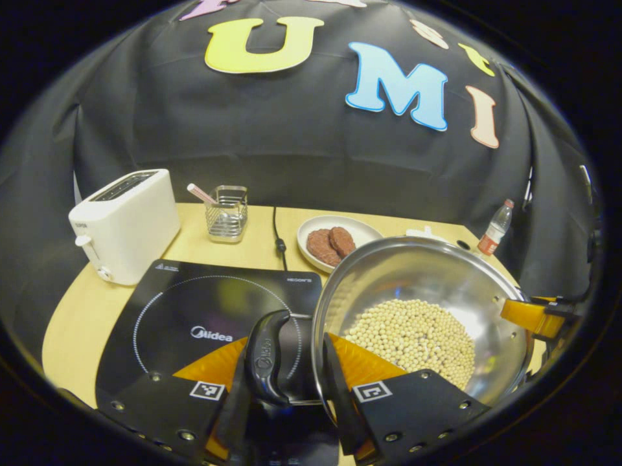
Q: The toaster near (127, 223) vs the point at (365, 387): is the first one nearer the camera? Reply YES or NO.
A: NO.
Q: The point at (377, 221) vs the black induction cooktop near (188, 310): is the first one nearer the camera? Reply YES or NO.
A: NO.
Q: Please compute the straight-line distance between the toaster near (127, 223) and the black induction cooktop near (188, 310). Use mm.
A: Roughly 193 millimetres.
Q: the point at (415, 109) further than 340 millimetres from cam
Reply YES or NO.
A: YES.
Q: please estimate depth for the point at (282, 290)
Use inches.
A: Roughly 10.9 inches.
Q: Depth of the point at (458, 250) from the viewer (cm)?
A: Roughly 23.2 centimetres.
